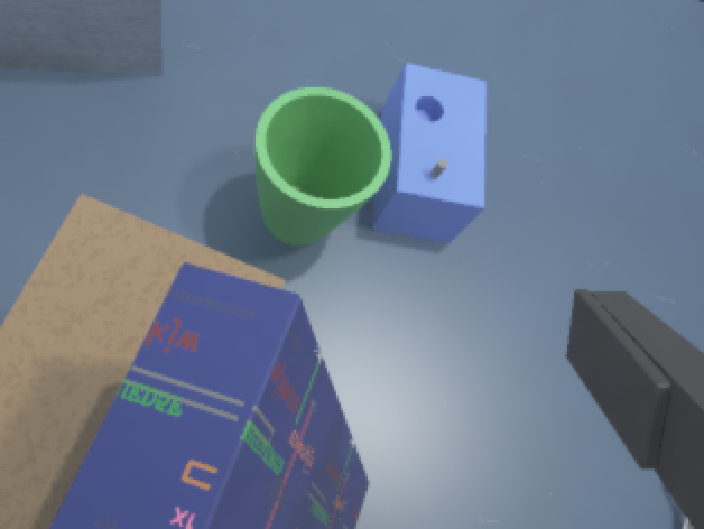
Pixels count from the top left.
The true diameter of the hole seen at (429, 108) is 0.012 meters.
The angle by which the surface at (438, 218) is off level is 90 deg.
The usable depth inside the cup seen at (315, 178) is 0.055 meters.
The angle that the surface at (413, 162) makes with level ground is 0 deg.
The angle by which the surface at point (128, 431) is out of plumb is 70 deg.
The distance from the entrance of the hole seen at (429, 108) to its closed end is 0.010 meters.
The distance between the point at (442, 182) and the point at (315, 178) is 0.055 meters.
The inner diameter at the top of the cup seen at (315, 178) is 0.042 meters.
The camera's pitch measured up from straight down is 25 deg.
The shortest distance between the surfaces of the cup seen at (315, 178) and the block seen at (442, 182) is 0.011 meters.
